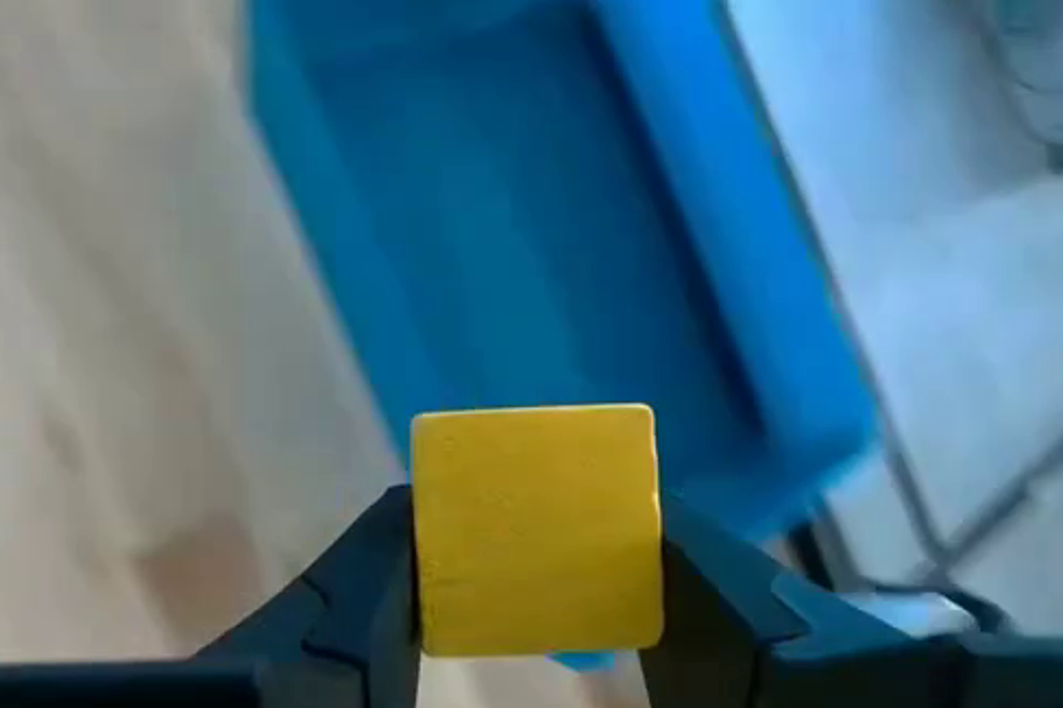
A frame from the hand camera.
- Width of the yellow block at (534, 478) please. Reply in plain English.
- Measured across, the yellow block at (534, 478) comes to 30 millimetres.
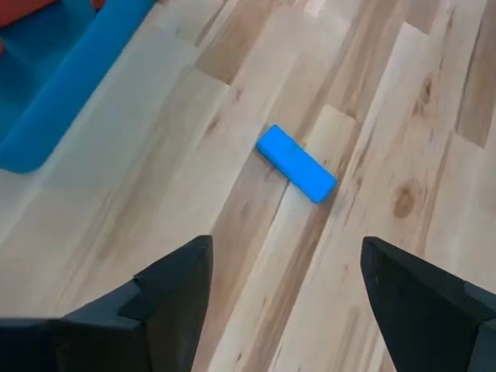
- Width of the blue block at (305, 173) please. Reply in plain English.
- Measured across, the blue block at (305, 173) comes to 27 millimetres.
